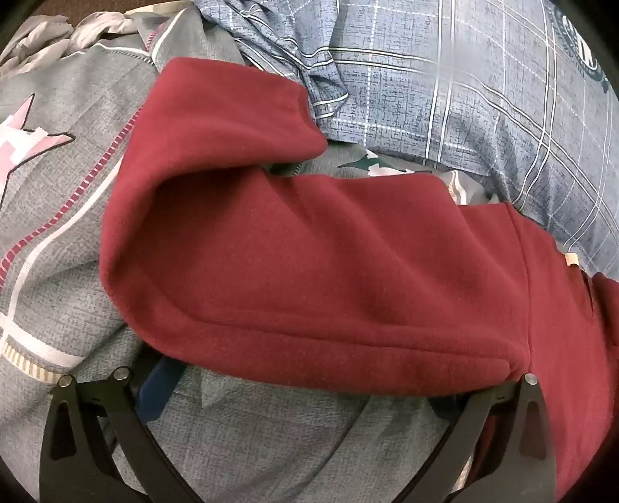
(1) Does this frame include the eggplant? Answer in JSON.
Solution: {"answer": false}
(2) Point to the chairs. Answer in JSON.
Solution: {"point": null}
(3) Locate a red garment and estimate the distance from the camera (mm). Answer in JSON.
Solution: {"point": [309, 271], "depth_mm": 90}
